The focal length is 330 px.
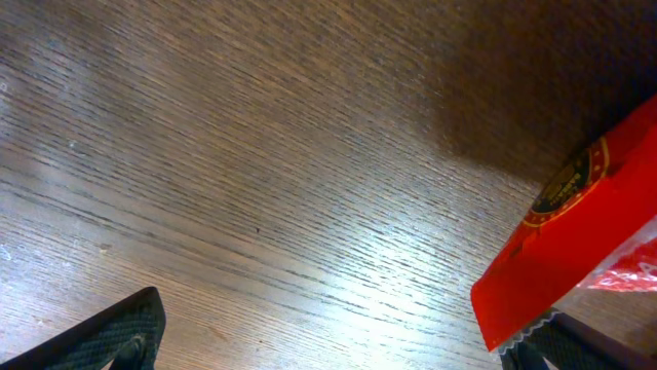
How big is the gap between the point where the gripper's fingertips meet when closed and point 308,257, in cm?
4.3

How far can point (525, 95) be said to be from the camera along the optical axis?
0.341 feet

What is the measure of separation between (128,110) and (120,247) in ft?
0.198

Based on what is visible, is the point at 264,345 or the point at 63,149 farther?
the point at 264,345

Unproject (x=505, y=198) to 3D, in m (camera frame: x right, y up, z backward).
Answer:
(0.065, -0.005, -0.122)

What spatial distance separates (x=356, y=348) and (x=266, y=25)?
150 millimetres

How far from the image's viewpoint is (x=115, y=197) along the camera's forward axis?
0.407 feet

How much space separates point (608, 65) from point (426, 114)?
0.180 ft

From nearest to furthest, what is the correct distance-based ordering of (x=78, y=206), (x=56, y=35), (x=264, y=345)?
(x=56, y=35), (x=78, y=206), (x=264, y=345)

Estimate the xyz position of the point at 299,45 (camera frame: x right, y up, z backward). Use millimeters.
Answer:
(-9, 41, -97)

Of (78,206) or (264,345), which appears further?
(264,345)

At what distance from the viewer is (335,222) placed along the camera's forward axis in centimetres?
12.8

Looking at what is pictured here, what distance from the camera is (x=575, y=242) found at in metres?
0.073

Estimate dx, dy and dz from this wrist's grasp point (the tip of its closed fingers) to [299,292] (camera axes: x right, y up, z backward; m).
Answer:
(-0.012, -0.013, -0.052)

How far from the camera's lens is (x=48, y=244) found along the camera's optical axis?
5.33 inches

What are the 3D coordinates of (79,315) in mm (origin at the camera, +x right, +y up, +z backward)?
(-119, -61, -156)

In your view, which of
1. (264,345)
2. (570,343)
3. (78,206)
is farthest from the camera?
(264,345)

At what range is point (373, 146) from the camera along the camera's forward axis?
11.3cm

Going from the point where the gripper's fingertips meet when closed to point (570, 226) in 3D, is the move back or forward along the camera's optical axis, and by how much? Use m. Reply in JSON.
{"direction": "back", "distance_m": 0.019}

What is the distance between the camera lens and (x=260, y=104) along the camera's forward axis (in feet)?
0.348

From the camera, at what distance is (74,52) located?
0.099 m

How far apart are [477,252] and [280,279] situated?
0.271 feet

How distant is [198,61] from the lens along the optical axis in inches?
3.93

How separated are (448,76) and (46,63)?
12.2 centimetres

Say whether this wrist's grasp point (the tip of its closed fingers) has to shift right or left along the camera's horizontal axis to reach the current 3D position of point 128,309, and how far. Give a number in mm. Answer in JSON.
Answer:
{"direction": "left", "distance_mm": 47}

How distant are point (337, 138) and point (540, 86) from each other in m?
0.065

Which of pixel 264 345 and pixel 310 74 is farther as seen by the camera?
pixel 264 345
